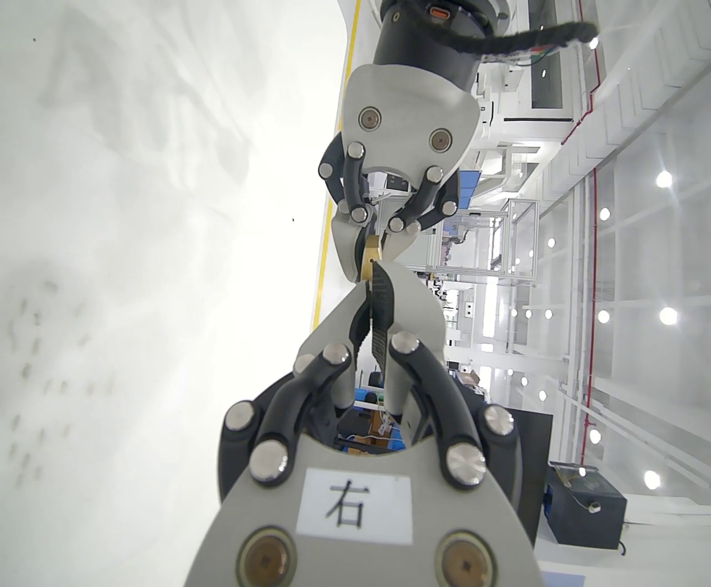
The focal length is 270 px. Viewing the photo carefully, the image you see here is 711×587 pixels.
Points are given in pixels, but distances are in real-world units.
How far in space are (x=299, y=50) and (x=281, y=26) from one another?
0.152 feet

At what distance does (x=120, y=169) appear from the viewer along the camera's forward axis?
6.81 inches

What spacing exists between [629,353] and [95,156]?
6.139m

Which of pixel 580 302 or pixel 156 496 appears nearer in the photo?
pixel 156 496

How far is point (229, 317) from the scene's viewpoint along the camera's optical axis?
0.947 ft

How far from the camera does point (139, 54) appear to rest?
0.171 metres

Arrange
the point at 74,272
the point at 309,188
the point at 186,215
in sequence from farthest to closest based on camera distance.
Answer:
the point at 309,188
the point at 186,215
the point at 74,272

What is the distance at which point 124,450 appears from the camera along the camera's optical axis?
0.187 meters

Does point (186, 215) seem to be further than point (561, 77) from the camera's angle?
No

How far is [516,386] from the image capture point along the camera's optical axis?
6.408 metres

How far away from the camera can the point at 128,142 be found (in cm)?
17.5

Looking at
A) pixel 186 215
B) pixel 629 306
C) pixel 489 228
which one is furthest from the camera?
pixel 629 306

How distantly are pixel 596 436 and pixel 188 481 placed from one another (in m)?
6.972

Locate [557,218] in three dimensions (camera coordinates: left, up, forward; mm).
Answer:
(-4678, 1467, 6033)

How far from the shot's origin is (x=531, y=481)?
1746 millimetres

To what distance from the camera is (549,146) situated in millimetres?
5778

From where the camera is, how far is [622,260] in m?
4.217

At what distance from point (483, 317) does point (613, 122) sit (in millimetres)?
4565

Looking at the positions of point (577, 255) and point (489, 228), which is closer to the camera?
point (489, 228)

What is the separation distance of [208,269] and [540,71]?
7.943 m

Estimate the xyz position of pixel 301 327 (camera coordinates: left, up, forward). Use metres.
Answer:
(0.094, -0.077, 0.446)

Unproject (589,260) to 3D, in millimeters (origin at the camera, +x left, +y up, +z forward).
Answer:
(-4630, 419, 5102)

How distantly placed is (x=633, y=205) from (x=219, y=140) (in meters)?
6.018
